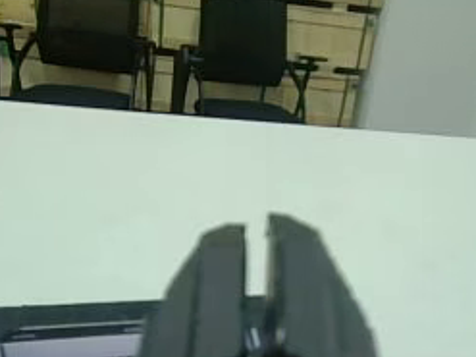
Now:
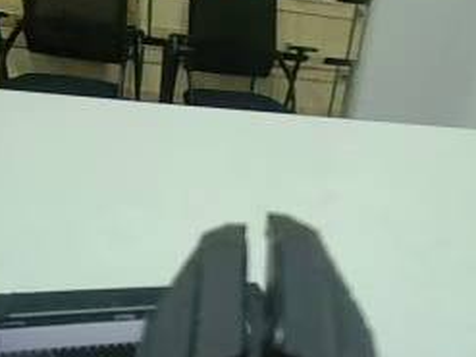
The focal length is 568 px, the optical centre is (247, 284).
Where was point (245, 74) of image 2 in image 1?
[256, 84]
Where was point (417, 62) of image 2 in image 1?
[427, 71]
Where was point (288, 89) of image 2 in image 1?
[298, 99]
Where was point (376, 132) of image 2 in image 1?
[386, 142]
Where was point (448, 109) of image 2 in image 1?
[458, 117]
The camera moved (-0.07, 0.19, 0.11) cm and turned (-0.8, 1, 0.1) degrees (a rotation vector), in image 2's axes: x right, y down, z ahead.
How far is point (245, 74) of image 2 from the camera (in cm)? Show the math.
Same point in image 1: (256, 84)
Lens distortion: small
With the camera's turn undone = (256, 84) rotated by (0.8, -1, -0.1) degrees = (246, 75)
Disparity in x = 246 - 245 = 1 px, too small to triangulate
Depth ~ 254.9 cm
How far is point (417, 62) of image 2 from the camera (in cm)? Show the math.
Same point in image 1: (427, 71)
Lens distortion: small
With the camera's turn undone = (427, 71) rotated by (0.8, -1, -0.1) degrees = (417, 63)
Disparity in y = 63 - 62 = 1 px, too small to triangulate
Depth ~ 263.9 cm
